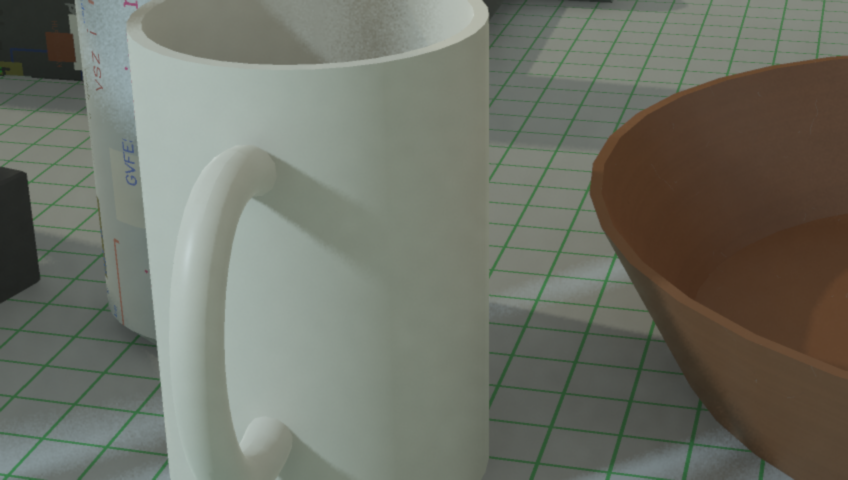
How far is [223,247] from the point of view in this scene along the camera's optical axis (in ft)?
0.897

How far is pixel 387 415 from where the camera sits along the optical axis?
320 millimetres

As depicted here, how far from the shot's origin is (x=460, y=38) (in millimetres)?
303

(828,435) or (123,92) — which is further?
(123,92)

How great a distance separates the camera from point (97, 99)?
387 millimetres

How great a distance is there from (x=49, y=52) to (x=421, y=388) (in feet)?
1.142

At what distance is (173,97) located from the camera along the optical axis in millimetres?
299

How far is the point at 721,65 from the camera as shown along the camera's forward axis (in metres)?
0.626

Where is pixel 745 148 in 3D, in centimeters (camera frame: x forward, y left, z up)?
(46.4, -9.6, 2.7)

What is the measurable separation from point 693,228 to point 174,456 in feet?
0.556

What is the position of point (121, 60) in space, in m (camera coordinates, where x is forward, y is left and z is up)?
(0.375, 0.072, 0.043)

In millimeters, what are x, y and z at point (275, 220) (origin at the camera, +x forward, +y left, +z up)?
(300, 28, 4)

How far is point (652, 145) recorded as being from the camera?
1.430 ft

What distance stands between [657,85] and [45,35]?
24.1 cm

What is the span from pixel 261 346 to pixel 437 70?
6.5 cm

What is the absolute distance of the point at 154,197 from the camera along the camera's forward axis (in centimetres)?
31.6

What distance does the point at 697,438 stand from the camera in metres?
0.366

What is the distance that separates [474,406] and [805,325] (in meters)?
0.114

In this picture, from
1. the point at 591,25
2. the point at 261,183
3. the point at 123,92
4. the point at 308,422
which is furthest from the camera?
the point at 591,25

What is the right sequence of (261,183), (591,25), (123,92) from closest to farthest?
(261,183) → (123,92) → (591,25)

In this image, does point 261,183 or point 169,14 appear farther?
point 169,14

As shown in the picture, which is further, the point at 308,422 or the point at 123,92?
the point at 123,92

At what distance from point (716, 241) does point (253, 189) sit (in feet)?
0.652
